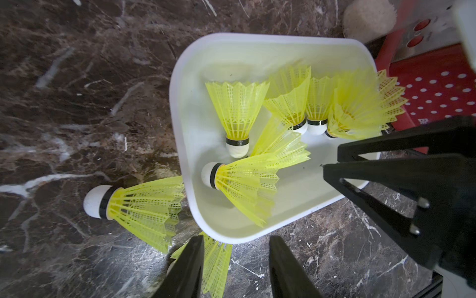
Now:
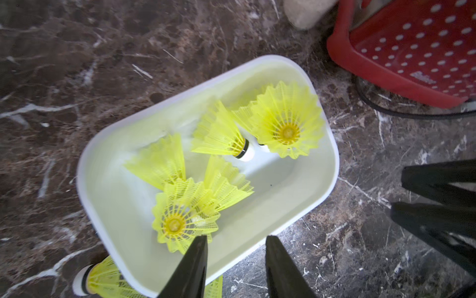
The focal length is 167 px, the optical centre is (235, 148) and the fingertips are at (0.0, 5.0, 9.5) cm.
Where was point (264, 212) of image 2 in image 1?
[285, 195]
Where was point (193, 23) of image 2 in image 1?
out of view
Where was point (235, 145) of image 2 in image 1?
[295, 116]
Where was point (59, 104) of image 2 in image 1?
out of view
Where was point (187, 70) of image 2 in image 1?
[250, 27]
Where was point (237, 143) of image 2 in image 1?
[298, 115]
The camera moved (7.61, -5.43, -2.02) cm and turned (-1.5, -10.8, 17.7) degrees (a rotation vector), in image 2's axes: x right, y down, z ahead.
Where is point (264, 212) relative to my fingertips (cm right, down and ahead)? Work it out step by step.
Same point in image 1: (285, 195)
Lens distortion: small
Without the rotation = (285, 195) rotated by (1.5, 10.8, -17.7) degrees = (334, 170)
Disparity in x = 334 - 264 = 70 px
Pixels from centre = 334 - 235 = 99 px
Depth = (focal length × move right - pixels from centre × move ahead) / disparity = (167 × 7.61 - 99 × (-2.02)) / 70 = (1270.87 - (-199.98)) / 70 = 1470.85 / 70 = 21.0 cm
Right of the camera ≈ 3.6 cm
Down from the camera ≈ 7.5 cm
Offset = (right, down, depth) - fingertips = (3.6, 7.5, 21.0) - (0.0, 5.0, 9.5) = (3.6, 2.5, 11.5) cm
Would the fingertips close on that exact spot? no
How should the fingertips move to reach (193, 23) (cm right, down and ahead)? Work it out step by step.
Same point in image 1: out of view, so can't triangulate
Depth ≈ 22.1 cm
Right of the camera ≈ -5.7 cm
Down from the camera ≈ -15.6 cm
Offset = (right, down, depth) - fingertips = (-5.7, -15.6, 22.1) - (0.0, 5.0, 9.5) = (-5.7, -20.6, 12.6) cm
Would the fingertips close on that exact spot? no
